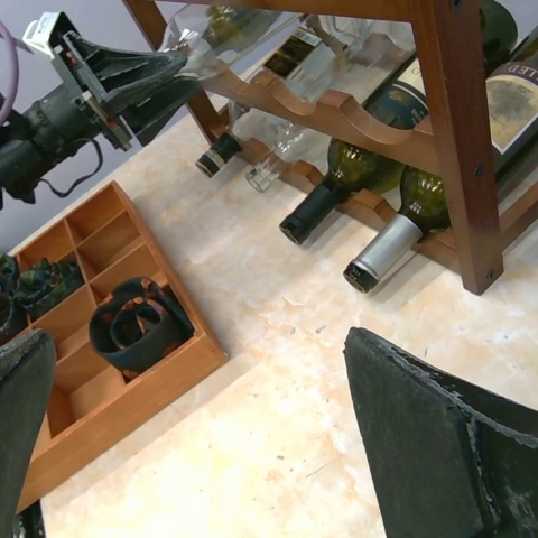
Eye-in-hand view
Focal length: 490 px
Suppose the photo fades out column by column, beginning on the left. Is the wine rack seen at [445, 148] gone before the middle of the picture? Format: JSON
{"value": "no"}

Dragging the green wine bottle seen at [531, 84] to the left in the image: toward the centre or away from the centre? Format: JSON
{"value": "toward the centre"}

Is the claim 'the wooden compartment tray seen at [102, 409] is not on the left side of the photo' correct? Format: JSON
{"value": "no"}

